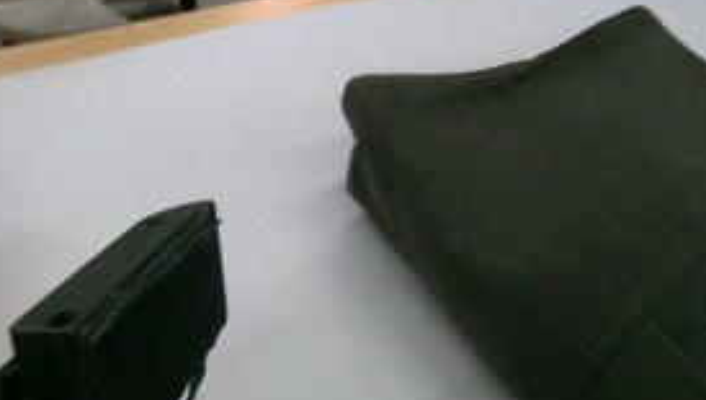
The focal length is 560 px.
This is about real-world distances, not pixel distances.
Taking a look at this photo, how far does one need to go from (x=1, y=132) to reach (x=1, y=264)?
0.360 ft

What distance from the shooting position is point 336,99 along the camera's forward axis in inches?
13.39

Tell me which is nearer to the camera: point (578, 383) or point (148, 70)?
point (578, 383)

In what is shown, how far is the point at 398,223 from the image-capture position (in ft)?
0.71

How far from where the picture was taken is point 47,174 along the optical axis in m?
0.29

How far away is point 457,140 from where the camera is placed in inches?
8.77

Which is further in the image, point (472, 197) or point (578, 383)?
point (472, 197)

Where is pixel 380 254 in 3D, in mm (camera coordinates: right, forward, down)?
(12, 241, 23)

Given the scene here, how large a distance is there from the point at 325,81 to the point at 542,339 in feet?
0.78

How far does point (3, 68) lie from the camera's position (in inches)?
16.70

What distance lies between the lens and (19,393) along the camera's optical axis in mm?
67

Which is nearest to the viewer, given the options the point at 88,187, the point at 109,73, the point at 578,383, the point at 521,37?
the point at 578,383

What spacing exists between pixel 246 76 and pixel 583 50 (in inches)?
8.18

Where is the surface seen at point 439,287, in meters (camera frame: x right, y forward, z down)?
(0.031, 0.197, 0.031)

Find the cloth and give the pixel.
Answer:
(606, 179)

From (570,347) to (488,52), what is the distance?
268 millimetres

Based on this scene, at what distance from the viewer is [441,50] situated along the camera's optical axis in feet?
1.27

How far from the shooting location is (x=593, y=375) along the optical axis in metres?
0.16
